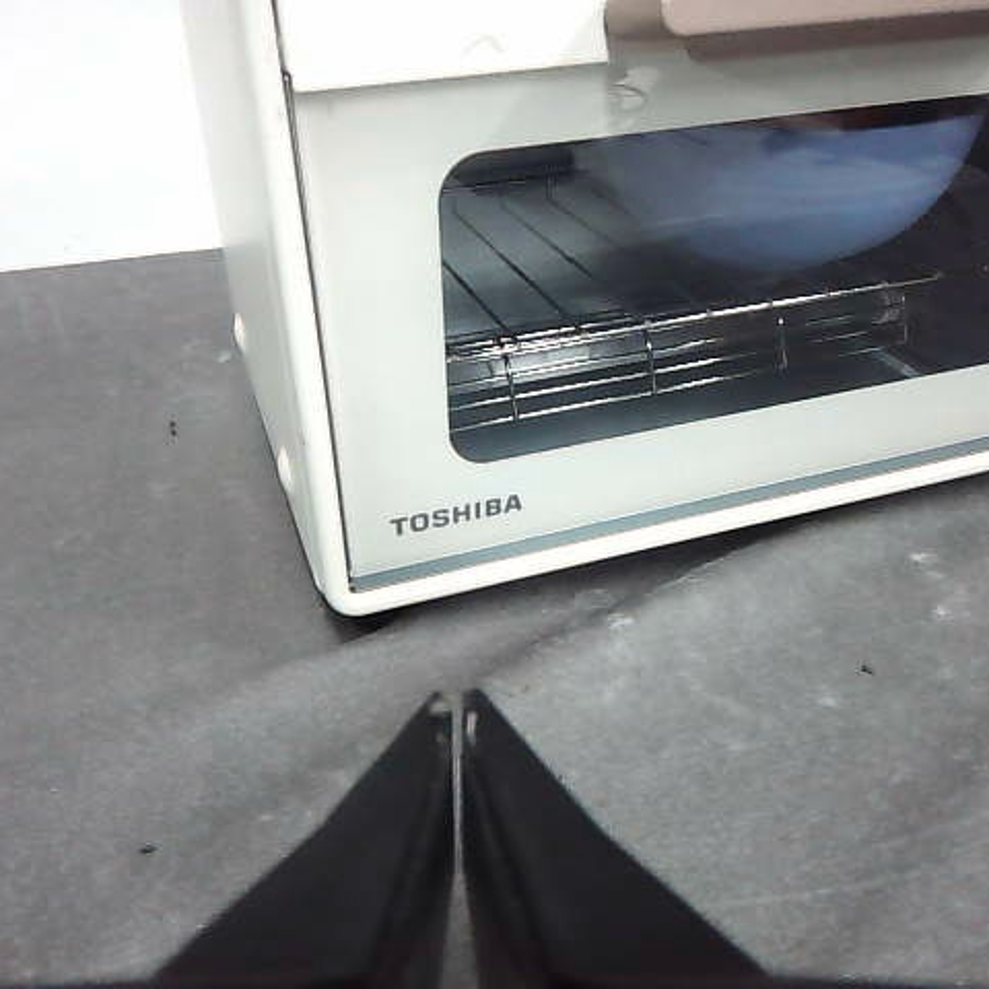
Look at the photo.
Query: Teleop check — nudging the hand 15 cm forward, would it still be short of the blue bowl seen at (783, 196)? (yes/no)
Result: Yes.
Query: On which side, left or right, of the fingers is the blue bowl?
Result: Right.
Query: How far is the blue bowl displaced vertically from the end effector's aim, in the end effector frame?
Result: Up 5.5 cm.
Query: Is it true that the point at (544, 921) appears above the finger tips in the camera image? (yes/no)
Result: No.
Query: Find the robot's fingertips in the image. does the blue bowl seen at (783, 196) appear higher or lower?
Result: Higher.
